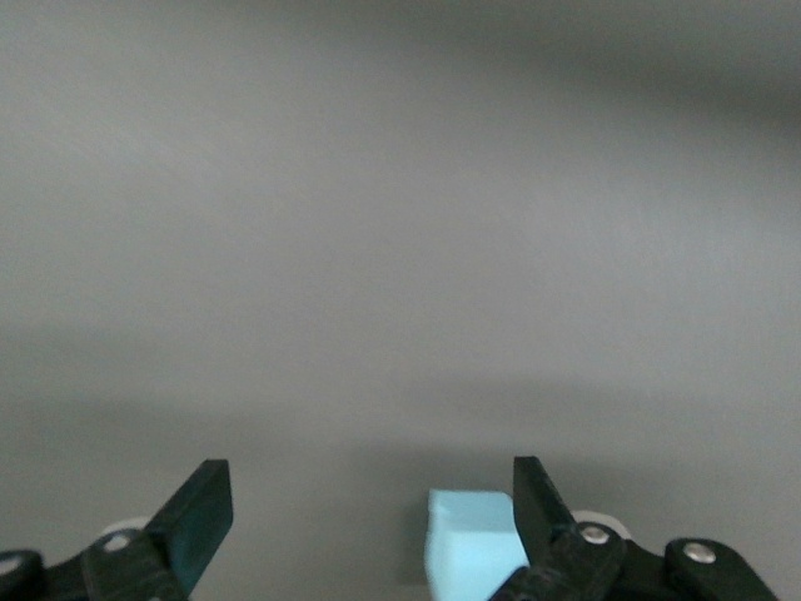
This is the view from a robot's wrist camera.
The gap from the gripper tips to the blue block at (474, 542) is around 19 centimetres.
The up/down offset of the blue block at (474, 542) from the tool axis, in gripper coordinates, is 11 centimetres down.
